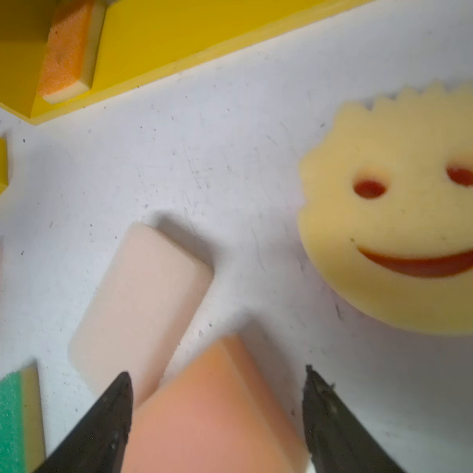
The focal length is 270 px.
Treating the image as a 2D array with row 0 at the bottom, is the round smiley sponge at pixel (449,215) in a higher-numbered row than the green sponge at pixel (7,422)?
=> Yes
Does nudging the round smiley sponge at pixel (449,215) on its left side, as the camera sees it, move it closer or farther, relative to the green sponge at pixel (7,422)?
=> Farther
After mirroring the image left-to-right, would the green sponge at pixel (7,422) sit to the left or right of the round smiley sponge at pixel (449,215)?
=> Right
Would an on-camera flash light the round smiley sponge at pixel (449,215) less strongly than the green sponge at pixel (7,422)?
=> No
